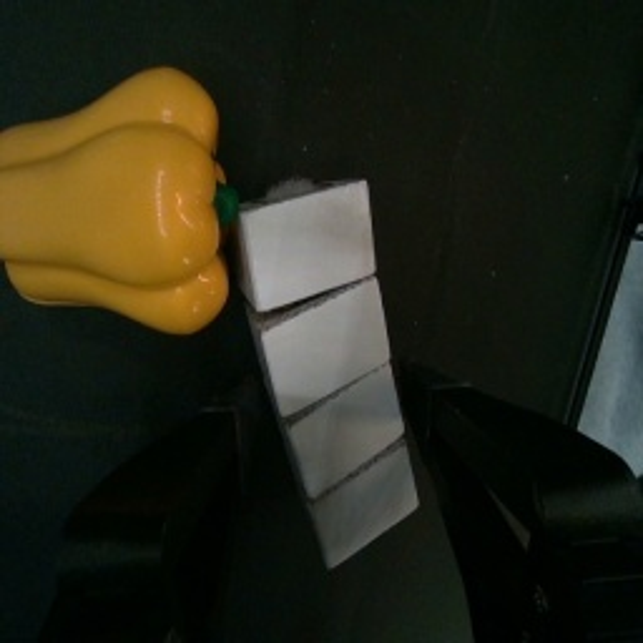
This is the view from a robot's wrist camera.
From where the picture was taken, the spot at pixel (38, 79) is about 0.118 meters away.
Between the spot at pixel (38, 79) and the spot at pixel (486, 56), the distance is 0.163 meters.
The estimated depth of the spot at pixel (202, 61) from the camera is 0.130 meters.
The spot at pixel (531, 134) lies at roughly 0.178 meters from the camera.
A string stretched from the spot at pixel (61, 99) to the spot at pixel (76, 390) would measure 0.073 meters.
